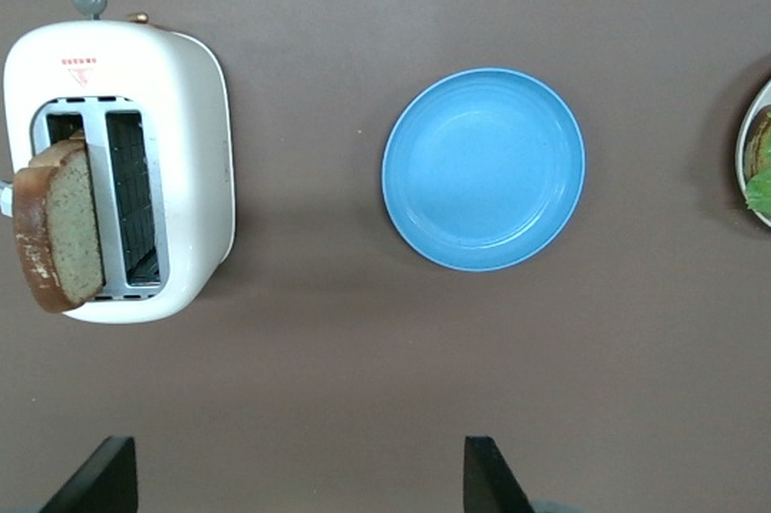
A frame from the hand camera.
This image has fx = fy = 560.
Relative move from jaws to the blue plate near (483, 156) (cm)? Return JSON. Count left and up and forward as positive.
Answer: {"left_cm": -15.5, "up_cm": 10.9, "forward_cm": 40.1}
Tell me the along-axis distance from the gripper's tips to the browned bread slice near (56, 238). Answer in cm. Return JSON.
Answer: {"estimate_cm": 18.7}
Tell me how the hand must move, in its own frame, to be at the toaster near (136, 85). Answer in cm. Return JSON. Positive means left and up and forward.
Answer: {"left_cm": 12.8, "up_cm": 14.8, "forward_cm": 23.0}
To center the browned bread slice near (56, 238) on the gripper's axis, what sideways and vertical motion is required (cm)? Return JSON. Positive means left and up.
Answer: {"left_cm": 16.6, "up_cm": 4.6}
